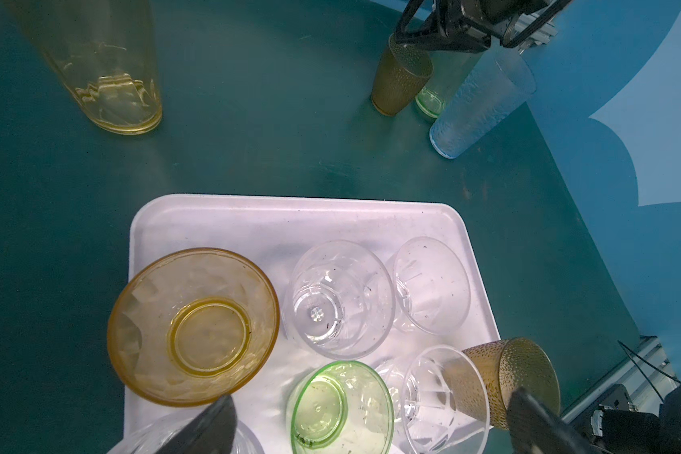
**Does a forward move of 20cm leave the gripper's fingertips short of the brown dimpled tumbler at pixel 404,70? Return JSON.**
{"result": true}

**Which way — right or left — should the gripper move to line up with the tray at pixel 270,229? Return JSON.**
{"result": "left"}

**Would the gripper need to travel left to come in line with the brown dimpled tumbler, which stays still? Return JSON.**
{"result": false}

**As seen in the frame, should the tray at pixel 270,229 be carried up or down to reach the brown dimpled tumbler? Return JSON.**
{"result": "up"}

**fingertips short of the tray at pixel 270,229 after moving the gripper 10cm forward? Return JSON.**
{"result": true}

